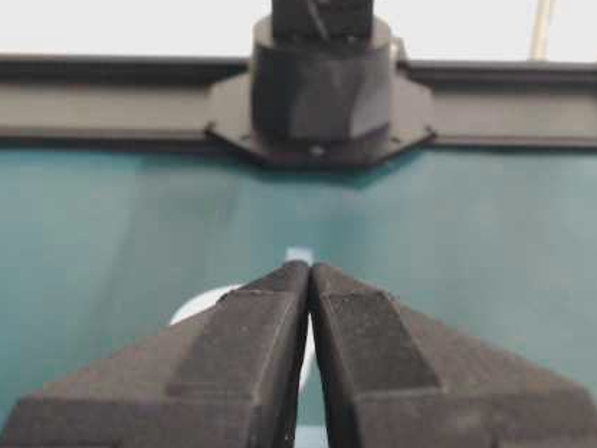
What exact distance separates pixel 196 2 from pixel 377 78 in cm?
58.1

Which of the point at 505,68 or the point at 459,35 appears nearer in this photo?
the point at 505,68

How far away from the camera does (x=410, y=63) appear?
93.6 centimetres

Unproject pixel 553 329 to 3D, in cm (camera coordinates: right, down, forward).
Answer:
(16.5, 6.9, 58.9)

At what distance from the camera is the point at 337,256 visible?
662mm

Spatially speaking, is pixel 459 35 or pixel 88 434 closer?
pixel 88 434

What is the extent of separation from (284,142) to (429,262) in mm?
192

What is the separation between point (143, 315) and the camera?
60.4 centimetres

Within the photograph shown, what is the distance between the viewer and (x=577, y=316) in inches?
23.62

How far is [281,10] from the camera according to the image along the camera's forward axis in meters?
0.742

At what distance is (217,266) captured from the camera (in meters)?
0.652

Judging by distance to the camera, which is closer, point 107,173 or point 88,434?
point 88,434

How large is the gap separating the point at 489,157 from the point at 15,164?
0.405m

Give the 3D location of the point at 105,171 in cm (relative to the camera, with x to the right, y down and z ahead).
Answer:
(-16.1, -4.4, 77.0)

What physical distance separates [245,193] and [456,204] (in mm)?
169

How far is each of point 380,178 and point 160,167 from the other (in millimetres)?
185

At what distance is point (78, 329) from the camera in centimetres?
59.2

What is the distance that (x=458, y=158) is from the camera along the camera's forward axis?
78.9 centimetres

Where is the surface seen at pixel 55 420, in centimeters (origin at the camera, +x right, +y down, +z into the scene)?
(-2.1, 1.7, 7.9)

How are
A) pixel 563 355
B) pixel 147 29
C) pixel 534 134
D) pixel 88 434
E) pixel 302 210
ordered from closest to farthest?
pixel 88 434
pixel 563 355
pixel 302 210
pixel 534 134
pixel 147 29

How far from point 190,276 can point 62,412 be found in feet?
1.852

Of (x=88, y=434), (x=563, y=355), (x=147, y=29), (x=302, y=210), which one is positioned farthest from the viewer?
(x=147, y=29)

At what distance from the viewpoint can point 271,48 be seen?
750mm
